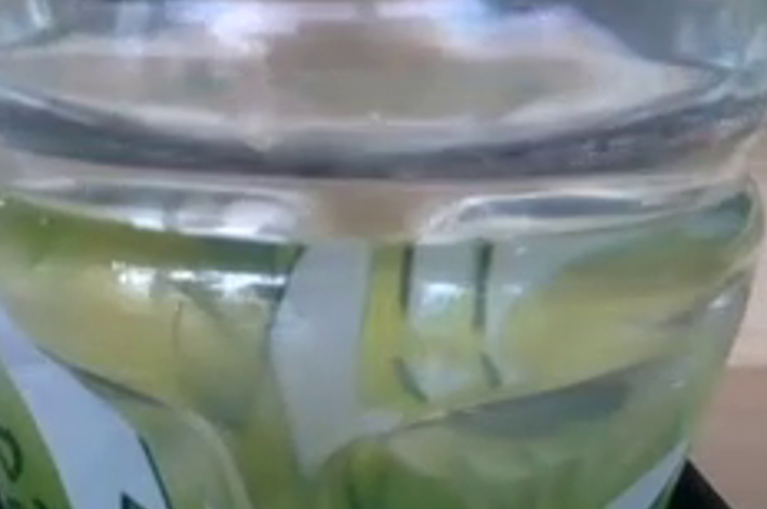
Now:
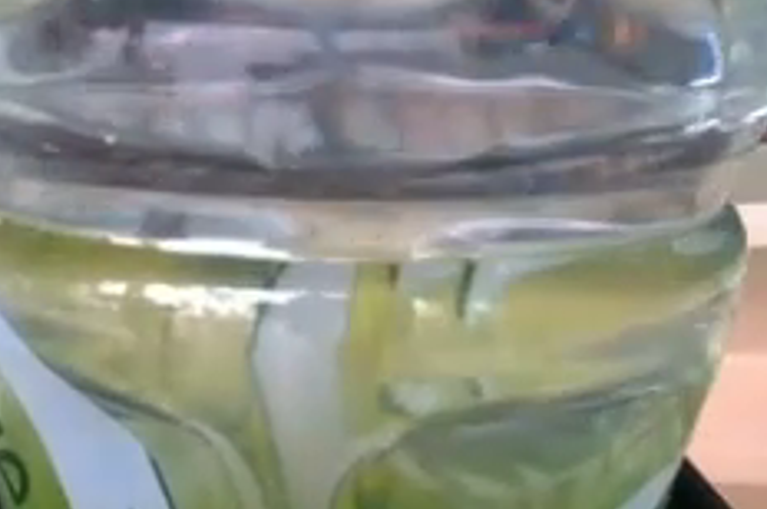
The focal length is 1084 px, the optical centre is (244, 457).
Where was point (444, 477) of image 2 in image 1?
moved
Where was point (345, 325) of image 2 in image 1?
moved
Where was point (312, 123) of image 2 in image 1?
moved
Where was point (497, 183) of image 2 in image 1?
moved
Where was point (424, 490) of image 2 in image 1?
moved
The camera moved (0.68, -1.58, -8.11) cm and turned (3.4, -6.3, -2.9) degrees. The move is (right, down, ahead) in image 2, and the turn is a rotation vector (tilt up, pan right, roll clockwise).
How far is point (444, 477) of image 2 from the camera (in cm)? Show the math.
Match in image 1: it moved, so can't triangulate
Depth by eye: about 7.8 cm
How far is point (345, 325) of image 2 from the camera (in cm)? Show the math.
Match in image 1: it moved, so can't triangulate
Depth by eye: about 7.3 cm
